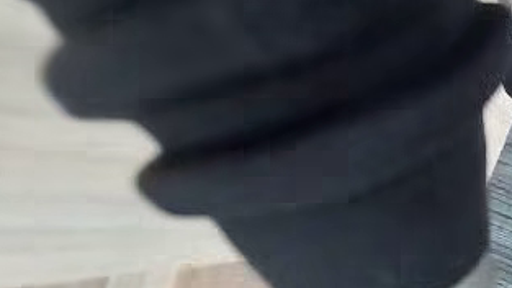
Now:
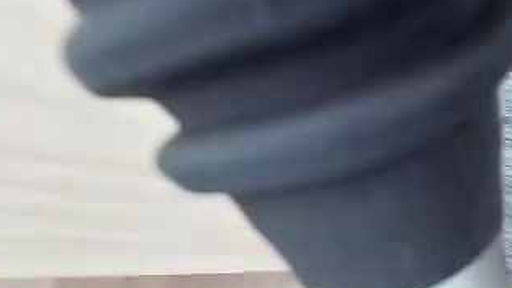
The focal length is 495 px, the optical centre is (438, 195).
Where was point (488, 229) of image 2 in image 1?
on the gripper
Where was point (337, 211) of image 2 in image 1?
moved
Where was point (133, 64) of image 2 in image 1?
on the gripper
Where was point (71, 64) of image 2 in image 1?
on the gripper
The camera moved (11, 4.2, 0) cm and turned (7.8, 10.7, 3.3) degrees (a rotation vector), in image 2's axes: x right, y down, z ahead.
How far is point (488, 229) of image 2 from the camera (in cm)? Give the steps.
Match in image 1: it moves with the camera, so can't triangulate
Estimated depth ≈ 6.4 cm
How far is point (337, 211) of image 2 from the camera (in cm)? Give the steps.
Match in image 1: it moved, so can't triangulate
Estimated depth ≈ 5.2 cm
